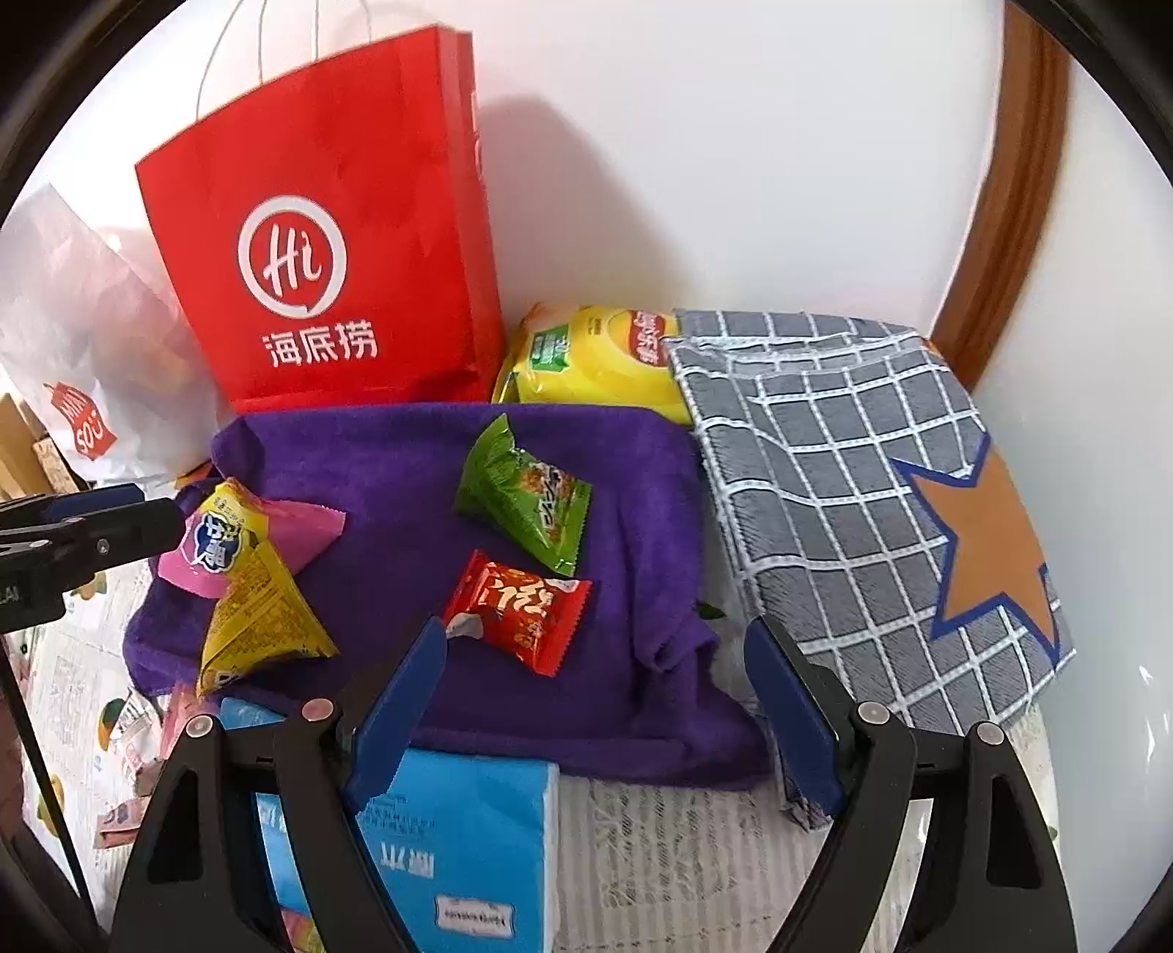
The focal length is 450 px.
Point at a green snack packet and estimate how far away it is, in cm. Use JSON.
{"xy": [535, 501], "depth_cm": 23.6}
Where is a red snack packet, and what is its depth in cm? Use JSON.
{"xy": [515, 610], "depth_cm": 20.9}
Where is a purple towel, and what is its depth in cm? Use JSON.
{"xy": [633, 706], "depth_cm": 19.4}
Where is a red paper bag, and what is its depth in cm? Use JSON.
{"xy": [320, 216], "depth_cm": 17.7}
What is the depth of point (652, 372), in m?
0.307
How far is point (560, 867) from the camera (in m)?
0.152
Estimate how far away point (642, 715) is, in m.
0.183
